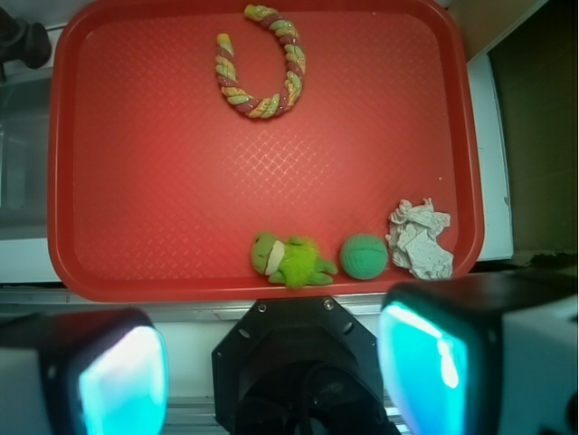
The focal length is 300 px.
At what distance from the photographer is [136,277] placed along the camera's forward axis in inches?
10.78

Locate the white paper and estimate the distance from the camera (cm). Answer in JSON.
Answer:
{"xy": [419, 237], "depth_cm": 25.0}

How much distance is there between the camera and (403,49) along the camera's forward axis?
0.974 ft

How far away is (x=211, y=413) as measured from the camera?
27.1 cm

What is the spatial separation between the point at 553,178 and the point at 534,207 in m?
0.035

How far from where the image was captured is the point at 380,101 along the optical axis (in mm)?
293

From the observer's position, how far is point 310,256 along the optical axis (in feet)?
0.832

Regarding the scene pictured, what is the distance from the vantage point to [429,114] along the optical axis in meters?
0.294

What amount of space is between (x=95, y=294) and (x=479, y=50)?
425 millimetres

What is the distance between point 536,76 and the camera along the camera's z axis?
0.827ft

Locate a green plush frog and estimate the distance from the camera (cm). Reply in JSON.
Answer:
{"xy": [289, 261], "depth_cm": 25.1}

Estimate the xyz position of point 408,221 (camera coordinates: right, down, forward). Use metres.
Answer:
(0.117, 0.000, 0.260)

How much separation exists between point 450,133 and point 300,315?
231mm

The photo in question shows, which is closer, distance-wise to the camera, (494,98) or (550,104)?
(550,104)

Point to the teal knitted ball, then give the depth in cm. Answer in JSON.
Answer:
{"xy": [363, 255], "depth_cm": 25.3}

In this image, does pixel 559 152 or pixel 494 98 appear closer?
pixel 559 152

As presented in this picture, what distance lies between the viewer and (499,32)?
236 millimetres

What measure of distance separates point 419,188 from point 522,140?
120 mm

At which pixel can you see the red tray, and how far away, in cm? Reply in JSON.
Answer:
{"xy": [145, 181], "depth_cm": 27.9}

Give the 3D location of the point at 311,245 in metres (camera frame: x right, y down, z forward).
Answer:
(0.032, 0.020, 0.259)

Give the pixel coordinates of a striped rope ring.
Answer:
(295, 62)
